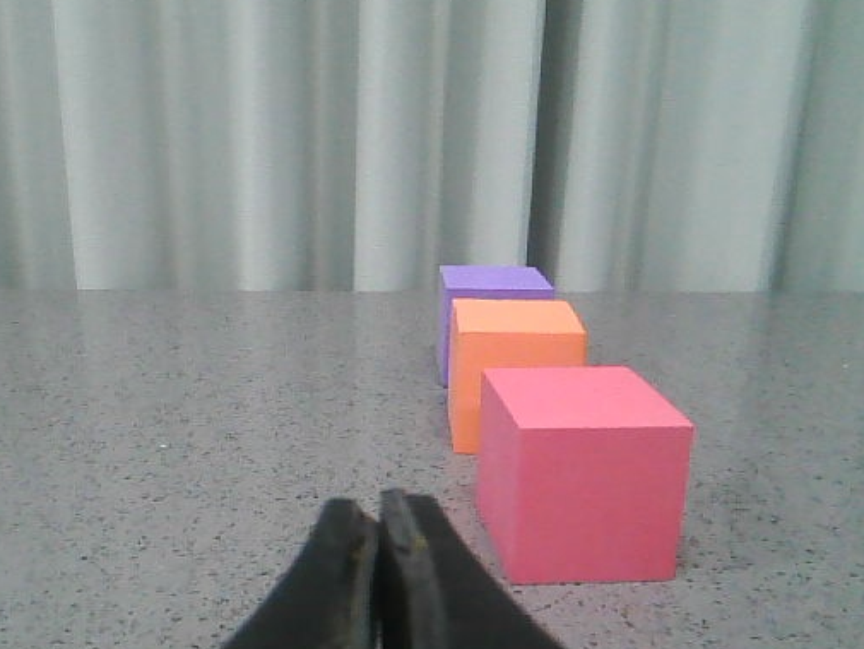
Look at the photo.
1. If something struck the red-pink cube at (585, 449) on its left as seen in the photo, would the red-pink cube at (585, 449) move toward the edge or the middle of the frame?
The edge.
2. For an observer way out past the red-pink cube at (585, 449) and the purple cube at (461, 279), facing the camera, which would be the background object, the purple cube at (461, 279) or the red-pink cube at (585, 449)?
The red-pink cube.
